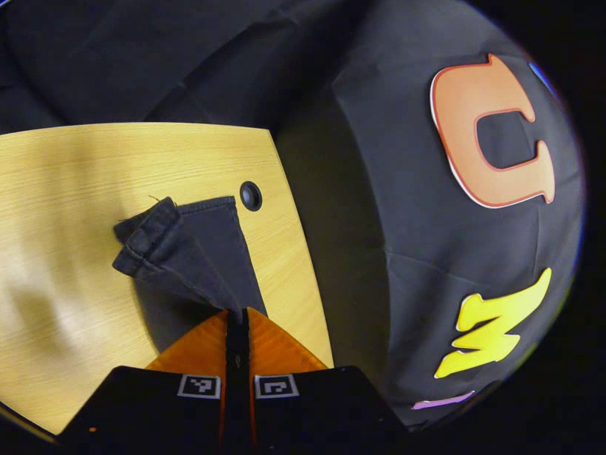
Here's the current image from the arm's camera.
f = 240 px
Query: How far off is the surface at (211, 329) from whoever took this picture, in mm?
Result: 110 mm
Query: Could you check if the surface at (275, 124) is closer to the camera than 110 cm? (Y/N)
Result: Y
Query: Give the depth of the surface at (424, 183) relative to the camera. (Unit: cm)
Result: 35.0 cm
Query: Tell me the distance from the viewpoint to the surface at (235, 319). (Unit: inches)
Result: 4.9 in
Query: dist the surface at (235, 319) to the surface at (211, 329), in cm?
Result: 1.8 cm
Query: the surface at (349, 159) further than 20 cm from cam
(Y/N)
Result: Y
